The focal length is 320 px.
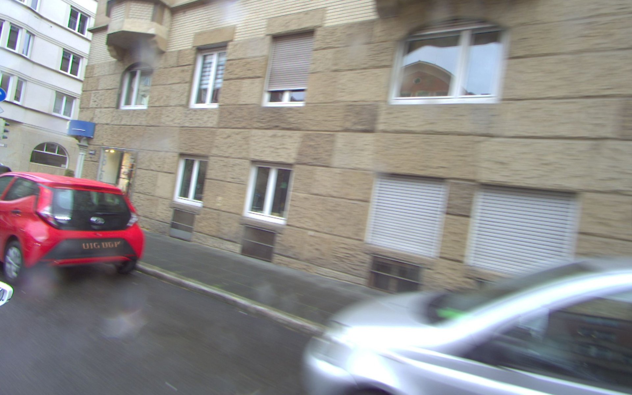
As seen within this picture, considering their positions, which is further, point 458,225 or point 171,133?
point 171,133

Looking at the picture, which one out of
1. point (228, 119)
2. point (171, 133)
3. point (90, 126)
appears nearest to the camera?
point (228, 119)

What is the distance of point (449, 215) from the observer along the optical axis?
5.82 metres

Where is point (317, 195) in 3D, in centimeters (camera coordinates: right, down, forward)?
(1, -24, 720)

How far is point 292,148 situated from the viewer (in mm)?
7652

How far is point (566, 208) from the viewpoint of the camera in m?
5.08

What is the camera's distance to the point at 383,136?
6527 millimetres

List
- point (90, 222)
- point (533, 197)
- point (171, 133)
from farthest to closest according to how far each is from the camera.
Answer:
point (171, 133), point (533, 197), point (90, 222)

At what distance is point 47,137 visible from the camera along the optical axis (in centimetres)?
2450

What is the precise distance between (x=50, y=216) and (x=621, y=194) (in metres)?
7.95

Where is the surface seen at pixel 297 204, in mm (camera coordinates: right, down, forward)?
(-464, -48, 7435)

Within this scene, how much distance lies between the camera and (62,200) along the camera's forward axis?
4.53 m

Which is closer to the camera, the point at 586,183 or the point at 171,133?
the point at 586,183

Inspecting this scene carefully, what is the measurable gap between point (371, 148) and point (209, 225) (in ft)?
16.0

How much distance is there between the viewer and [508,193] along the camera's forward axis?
5483mm

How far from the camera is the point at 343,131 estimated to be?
23.0ft

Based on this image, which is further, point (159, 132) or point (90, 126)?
point (90, 126)

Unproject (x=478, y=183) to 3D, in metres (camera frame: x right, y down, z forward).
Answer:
(2.76, -0.38, 5.58)

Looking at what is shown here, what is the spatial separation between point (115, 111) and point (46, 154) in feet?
76.3

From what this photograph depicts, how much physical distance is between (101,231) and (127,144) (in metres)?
7.65

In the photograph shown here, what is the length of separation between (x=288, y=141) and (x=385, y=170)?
8.24ft

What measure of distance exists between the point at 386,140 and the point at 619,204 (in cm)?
369

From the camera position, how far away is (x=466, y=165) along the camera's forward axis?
18.8 feet
